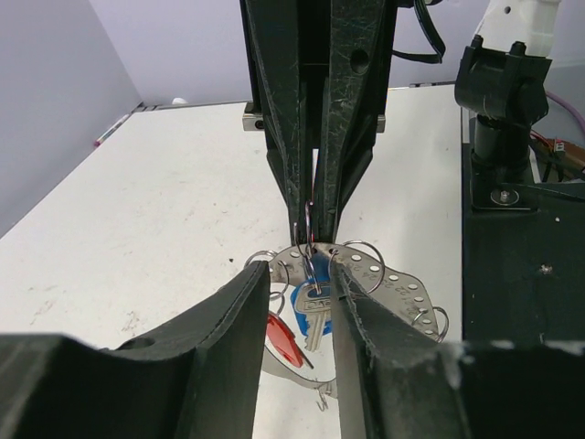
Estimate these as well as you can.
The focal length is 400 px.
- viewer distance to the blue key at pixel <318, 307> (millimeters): 173
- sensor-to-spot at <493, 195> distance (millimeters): 447
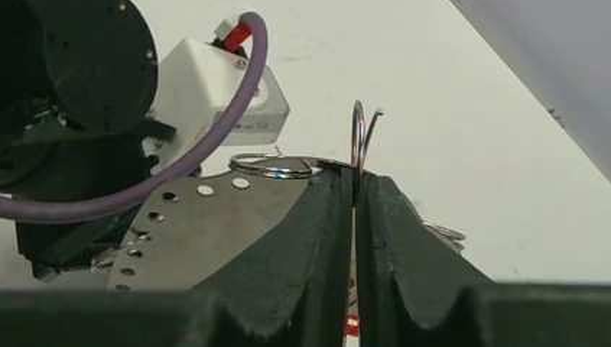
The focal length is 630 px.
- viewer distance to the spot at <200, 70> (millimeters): 307
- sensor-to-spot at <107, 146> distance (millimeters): 300
